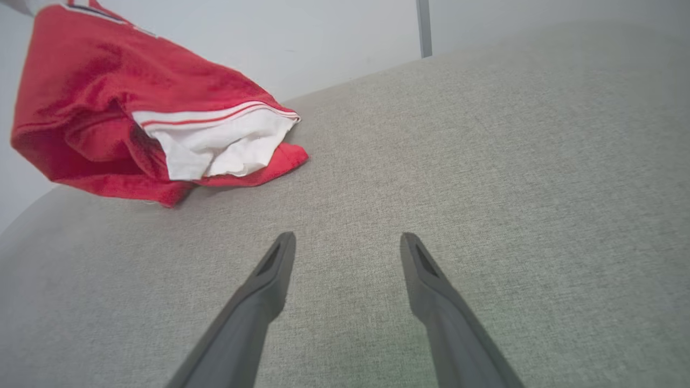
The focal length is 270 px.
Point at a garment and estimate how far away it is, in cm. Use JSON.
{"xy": [108, 108], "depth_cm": 21.1}
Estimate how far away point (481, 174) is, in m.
0.19
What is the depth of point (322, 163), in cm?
25.1
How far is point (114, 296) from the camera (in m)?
0.22
